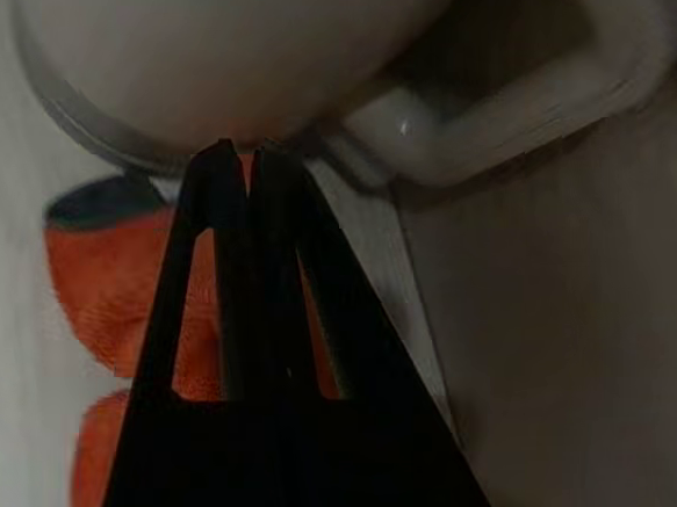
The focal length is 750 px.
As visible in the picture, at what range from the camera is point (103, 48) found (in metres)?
0.229

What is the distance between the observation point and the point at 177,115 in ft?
0.851

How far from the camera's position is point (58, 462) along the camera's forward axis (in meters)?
0.274

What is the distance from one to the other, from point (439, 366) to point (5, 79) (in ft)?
0.739

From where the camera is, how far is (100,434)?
10.61 inches

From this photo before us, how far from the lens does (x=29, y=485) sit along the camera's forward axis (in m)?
0.269

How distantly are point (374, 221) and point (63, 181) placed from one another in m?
0.141

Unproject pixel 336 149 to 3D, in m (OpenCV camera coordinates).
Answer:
(-0.002, -0.045, 0.326)

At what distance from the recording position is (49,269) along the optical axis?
0.925ft

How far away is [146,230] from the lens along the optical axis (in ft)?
0.950

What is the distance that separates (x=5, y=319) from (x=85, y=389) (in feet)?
0.135

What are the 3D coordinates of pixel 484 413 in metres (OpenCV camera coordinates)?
(0.057, 0.065, 0.330)

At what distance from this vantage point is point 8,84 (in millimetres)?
286

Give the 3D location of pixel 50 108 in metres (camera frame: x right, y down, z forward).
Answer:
(-0.116, -0.059, 0.286)

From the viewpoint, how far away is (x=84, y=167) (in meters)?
0.295
